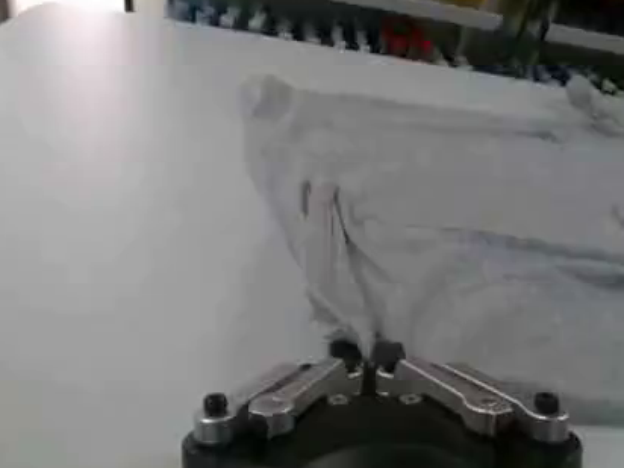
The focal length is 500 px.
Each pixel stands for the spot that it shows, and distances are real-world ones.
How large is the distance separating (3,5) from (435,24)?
1561 millimetres

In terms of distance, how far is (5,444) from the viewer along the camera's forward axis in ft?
0.536

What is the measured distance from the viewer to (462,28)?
1.322m

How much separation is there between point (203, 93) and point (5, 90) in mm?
125

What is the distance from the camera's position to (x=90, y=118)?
1.036 feet

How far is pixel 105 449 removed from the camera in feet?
0.547

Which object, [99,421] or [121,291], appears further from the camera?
[121,291]

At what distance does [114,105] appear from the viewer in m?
0.333

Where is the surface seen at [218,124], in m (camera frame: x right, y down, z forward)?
(-0.061, -0.072, 0.334)

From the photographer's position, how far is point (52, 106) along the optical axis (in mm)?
320

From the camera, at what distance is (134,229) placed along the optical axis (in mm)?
247

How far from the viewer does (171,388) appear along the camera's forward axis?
0.186 meters

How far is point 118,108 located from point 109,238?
128 millimetres

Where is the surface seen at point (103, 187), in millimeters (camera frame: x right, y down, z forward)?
(-109, -25, 268)

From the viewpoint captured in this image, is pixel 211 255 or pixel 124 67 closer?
pixel 211 255

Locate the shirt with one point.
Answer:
(530, 277)

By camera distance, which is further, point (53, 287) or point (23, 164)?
point (23, 164)

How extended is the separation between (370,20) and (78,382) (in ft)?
4.222
